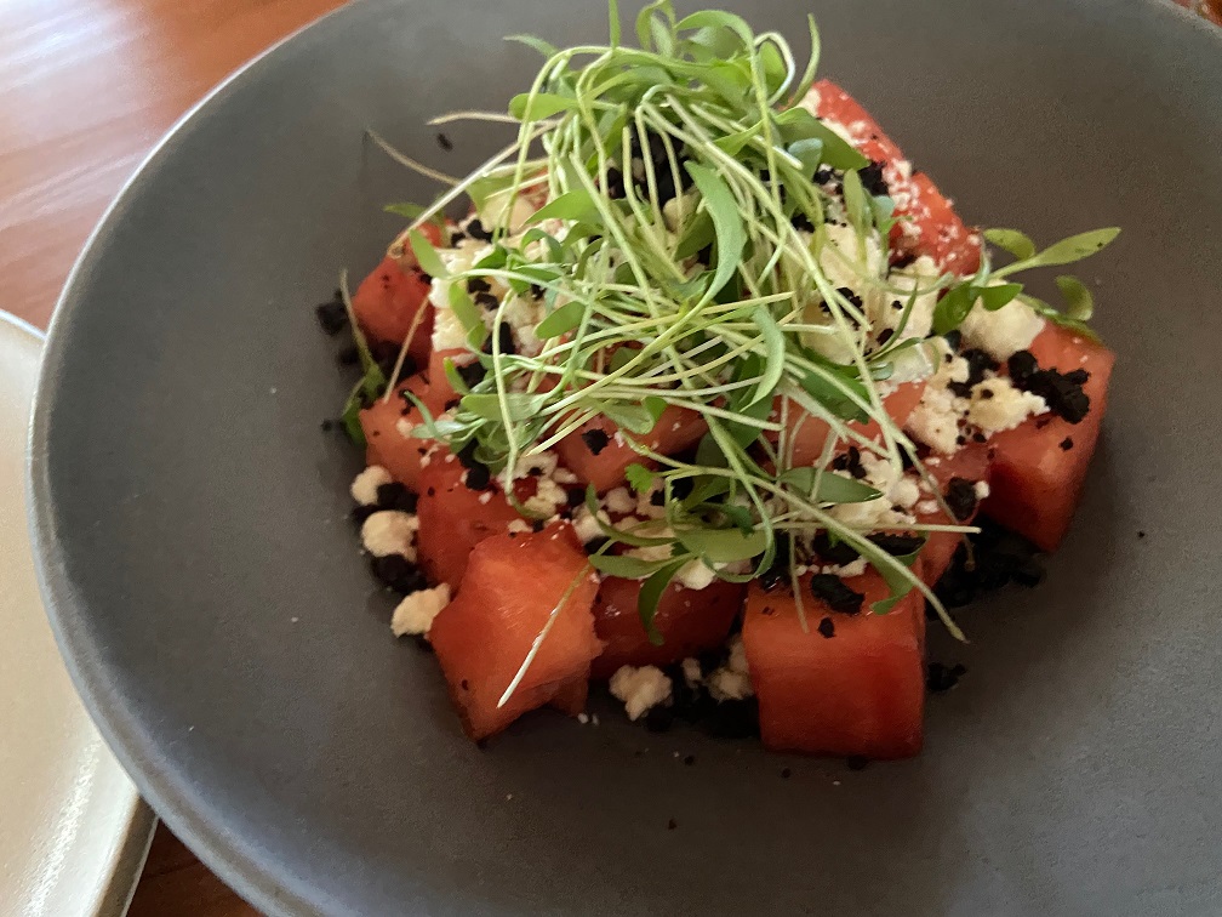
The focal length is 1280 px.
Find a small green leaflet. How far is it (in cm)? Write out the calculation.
Position in the image: (720, 222)
Edge pixels: (707, 166), (729, 282)
Size in the image = √((729 - 707)² + (282 - 166)²) = 118 px
Actual size ≈ 1.6 cm
Distance = focal length × actual size / size in the image = 1280 × 1.6 / 118 = 17.4 cm
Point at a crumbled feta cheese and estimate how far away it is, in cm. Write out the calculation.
Position in the image: (1001, 329)
Edge pixels: (963, 332), (1043, 324)
Size in the image = √((1043 - 963)² + (332 - 324)²) = 80 px
Actual size ≈ 1.3 cm
Distance = focal length × actual size / size in the image = 1280 × 1.3 / 80 = 20.8 cm
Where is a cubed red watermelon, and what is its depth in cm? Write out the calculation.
Position in the image: (514, 626)
Edge pixels: (475, 739), (559, 523)
Size in the image = √((559 - 475)² + (739 - 523)²) = 232 px
Actual size ≈ 3.3 cm
Distance = focal length × actual size / size in the image = 1280 × 3.3 / 232 = 18.2 cm
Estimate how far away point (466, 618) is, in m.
0.184
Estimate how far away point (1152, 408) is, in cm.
20.3
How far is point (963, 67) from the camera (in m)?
0.229
